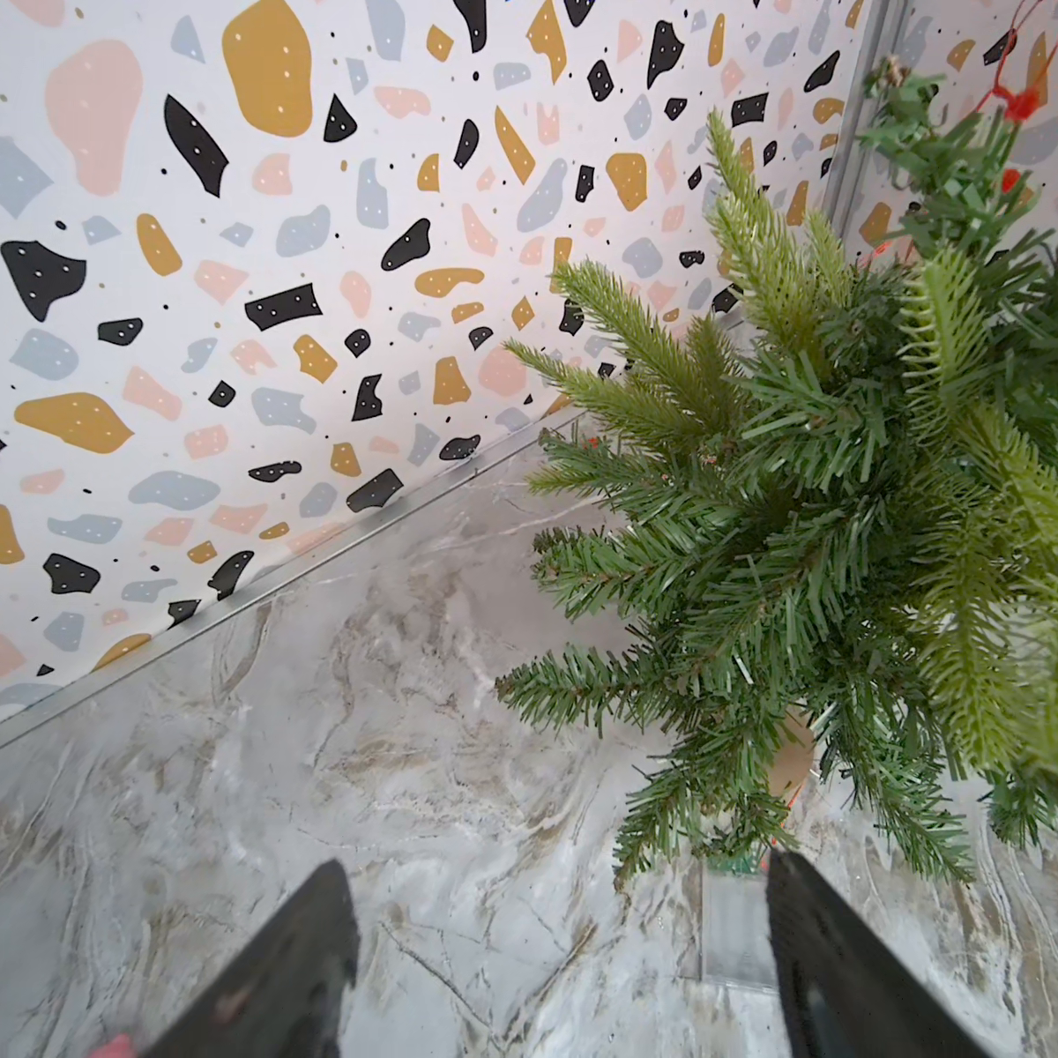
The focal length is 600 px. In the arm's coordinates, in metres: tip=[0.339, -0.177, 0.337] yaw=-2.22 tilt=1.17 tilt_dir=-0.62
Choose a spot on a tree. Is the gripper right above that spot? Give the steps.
Tree: at (919, 553)
Where the gripper would land: (597, 1029)
Gap right in the image: about 0.108 m
Gap up in the image: about 0.096 m
Image right, in the arm's axes = (cos(yaw), sin(yaw)) = (cos(-2.22), sin(-2.22)) = (-0.605, -0.797)
Image up, in the arm's axes = (-sin(yaw), cos(yaw)) = (0.797, -0.605)
Move = gap right * image right + gap up * image up = 0.108 * (-0.605, -0.797) + 0.096 * (0.797, -0.605) = (0.011, -0.144) m
New position = tip + move = (0.339, -0.177) + (0.011, -0.144) = (0.350, -0.321) m
Length of the move = sqrt(0.011^2 + (-0.144)^2) = 0.144 m
Lined up (within 0.02 m)? 0.144 >= 0.02, so no
